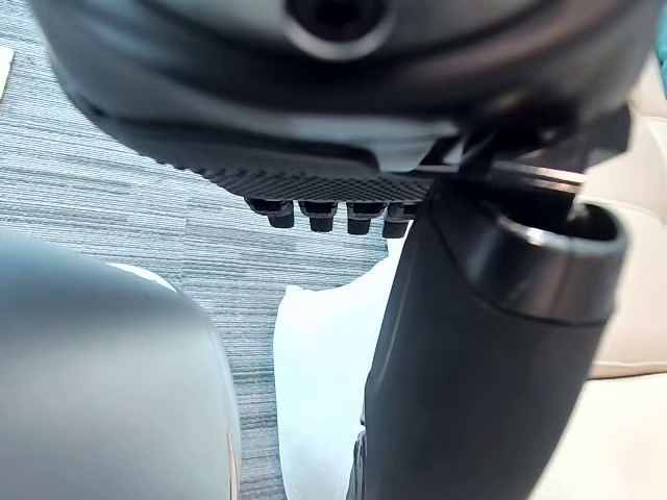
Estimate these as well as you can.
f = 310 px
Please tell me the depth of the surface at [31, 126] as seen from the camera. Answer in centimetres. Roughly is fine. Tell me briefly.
From where the picture was taken, the surface at [31, 126] is about 53 cm away.

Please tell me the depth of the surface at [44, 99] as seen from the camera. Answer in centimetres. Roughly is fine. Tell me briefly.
From where the picture was taken, the surface at [44, 99] is about 54 cm away.

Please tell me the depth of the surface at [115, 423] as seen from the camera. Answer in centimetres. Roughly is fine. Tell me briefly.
From where the picture was taken, the surface at [115, 423] is about 14 cm away.

